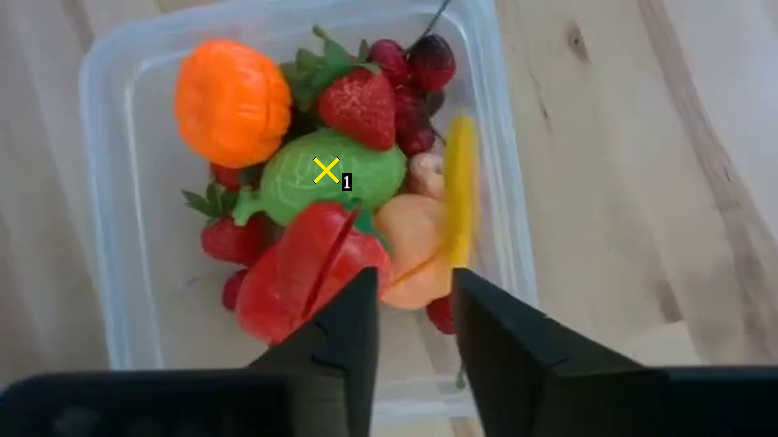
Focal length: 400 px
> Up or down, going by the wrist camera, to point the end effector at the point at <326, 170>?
Judging by the wrist camera, the tool tip reaches alignment with the point at <326, 170> by moving up.
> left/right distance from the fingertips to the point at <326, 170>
The sideways correction needed to align the end effector with the point at <326, 170> is 0.04 metres to the left.
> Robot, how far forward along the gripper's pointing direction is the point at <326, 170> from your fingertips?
Along the tool axis, the point at <326, 170> sits beyond the tool tip by 0.06 metres.
